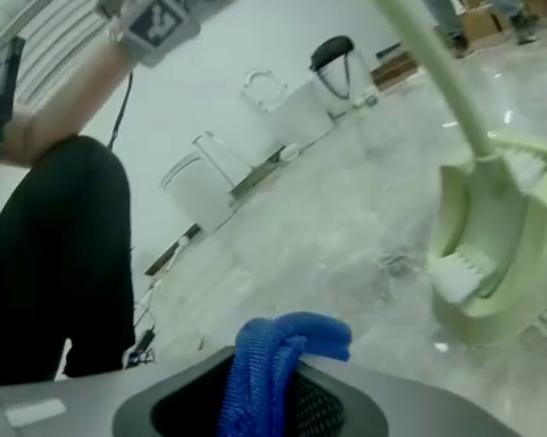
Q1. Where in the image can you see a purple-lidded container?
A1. I can't answer that: there isn't a purple-lidded container in the photo.

Q2. Which one is deeper in the image, the cloth at (x=261, y=408) or the point at (x=260, y=213)? Reply in plain English.
A2. Of the two, the point at (x=260, y=213) and the cloth at (x=261, y=408), the farther is the point at (x=260, y=213).

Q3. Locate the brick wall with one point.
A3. I don't see the brick wall anywhere in the frame.

Q4. Okay, the point at (x=223, y=335) versus the point at (x=176, y=240): which one's closer to the camera? Reply in plain English.
A4. Of the two, the point at (x=223, y=335) and the point at (x=176, y=240), the one nearest the camera is the point at (x=223, y=335).

